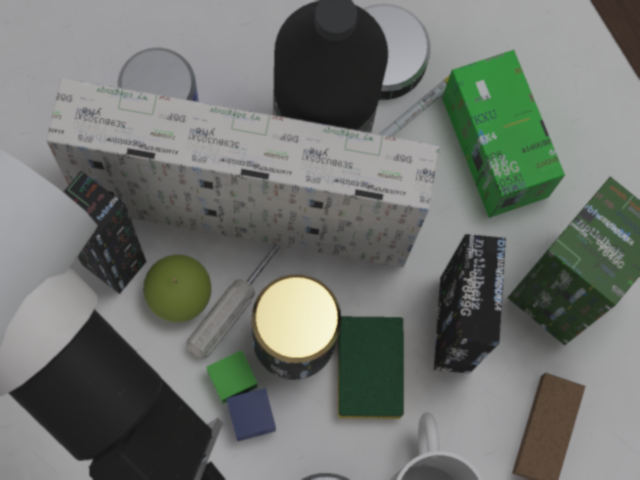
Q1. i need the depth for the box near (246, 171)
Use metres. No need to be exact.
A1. 1.1

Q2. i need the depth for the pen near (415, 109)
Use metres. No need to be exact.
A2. 1.3

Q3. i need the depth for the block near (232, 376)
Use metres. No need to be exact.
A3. 1.2

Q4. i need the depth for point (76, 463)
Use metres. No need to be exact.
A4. 1.2

